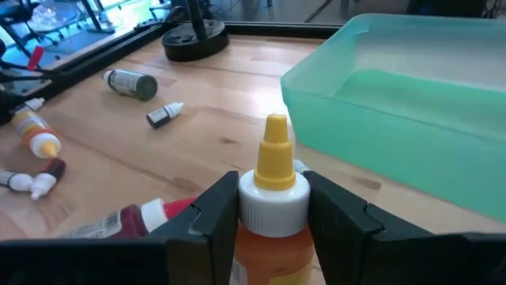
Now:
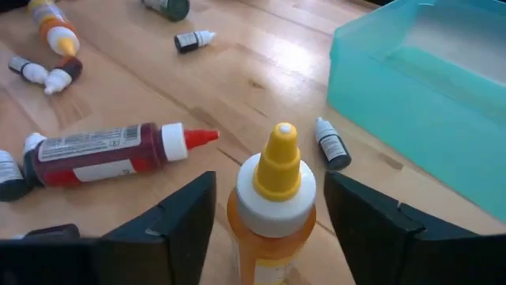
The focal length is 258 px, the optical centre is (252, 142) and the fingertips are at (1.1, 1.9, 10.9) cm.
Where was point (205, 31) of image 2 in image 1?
[173, 103]
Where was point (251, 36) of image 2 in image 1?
[218, 97]
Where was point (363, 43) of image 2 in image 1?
[314, 81]
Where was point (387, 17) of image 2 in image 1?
[328, 52]
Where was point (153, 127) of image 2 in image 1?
[133, 209]
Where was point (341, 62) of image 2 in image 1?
[295, 106]
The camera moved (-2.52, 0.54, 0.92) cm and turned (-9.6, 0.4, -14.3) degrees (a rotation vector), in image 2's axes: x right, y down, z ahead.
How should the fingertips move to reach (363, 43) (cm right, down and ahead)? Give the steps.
Same point in image 1: (314, 81)
Lens distortion: small
With the camera's turn undone = (314, 81) rotated by (9.6, -0.4, 14.3) degrees = (334, 52)
Parallax in x = 334 - 363 = -29 px
Pixels from centre = 334 - 252 = 82 px
Depth = (focal length · move right - pixels from centre · move ahead) / parallax = (258 · (-2.52) - 82 · 0.92) / (-29) = (-650.16 - 75.44) / (-29) = -725.6 / (-29) = 25.0 cm
Right of the camera = (x - centre x) · depth / focal length = (363 - 252) · 25.0 / 258 = 10.8 cm
Down from the camera = (y - centre y) · depth / focal length = (43 - 142) · 25.0 / 258 = -9.6 cm
From the fingertips = (right, down, depth) - fingertips = (10.8, -9.6, 25.0) - (1.1, 1.9, 10.9) = (9.7, -11.5, 14.1) cm
Between the fingers? no
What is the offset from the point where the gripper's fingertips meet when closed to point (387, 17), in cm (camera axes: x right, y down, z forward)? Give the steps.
Same point in image 1: (328, 52)
Lens distortion: small
With the camera's turn undone = (328, 52) rotated by (9.6, -0.4, 14.3) degrees = (358, 24)
Parallax in x = 358 - 387 = -29 px
Pixels from centre = 358 - 252 = 106 px
Depth = (focal length · move right - pixels from centre · move ahead) / parallax = (258 · (-2.52) - 106 · 0.92) / (-29) = (-650.16 - 97.52) / (-29) = -747.68 / (-29) = 25.8 cm
Right of the camera ≈ 13.6 cm
Down from the camera ≈ -12.7 cm
From the fingertips = (right, down, depth) - fingertips = (13.6, -12.7, 25.8) - (1.1, 1.9, 10.9) = (12.5, -14.6, 14.9) cm
Between the fingers? no
